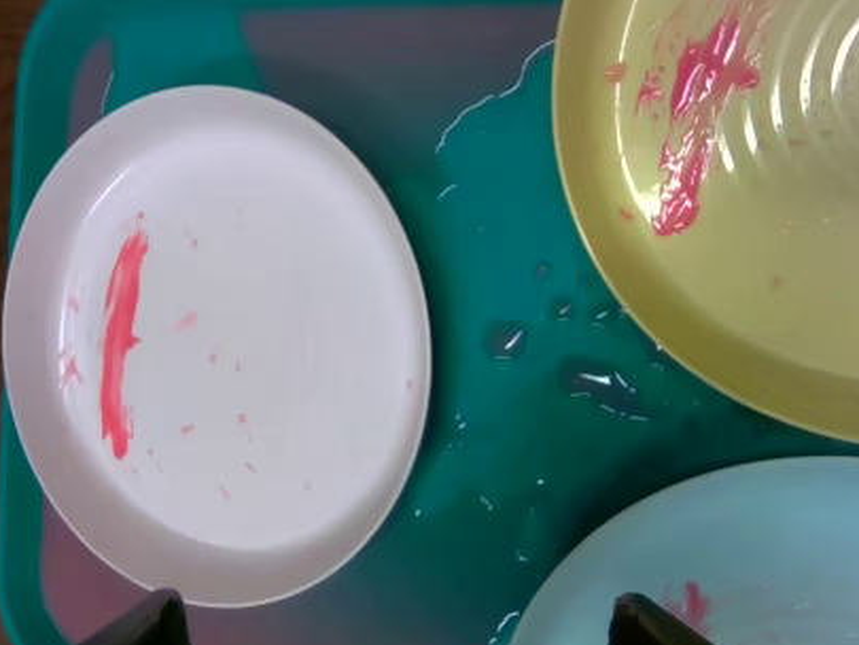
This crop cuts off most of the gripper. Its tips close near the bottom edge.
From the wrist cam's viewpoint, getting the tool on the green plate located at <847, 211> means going up.
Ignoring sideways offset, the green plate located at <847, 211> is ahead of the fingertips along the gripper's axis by 11 cm.
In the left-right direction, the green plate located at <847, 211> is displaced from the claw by 12 cm right.
